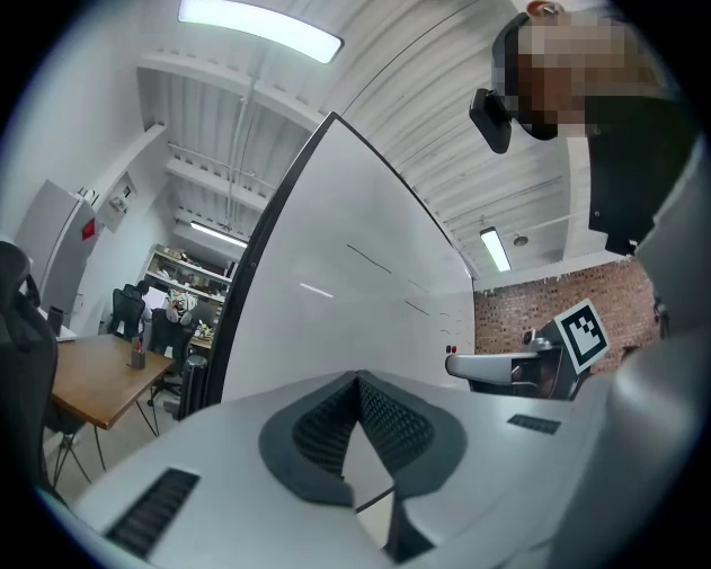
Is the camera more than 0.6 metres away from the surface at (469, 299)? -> yes
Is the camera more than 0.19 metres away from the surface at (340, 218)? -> yes
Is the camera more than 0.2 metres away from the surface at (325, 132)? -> yes
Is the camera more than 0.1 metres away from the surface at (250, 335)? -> yes
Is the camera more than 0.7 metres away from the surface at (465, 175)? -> yes
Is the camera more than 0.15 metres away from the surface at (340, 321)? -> yes
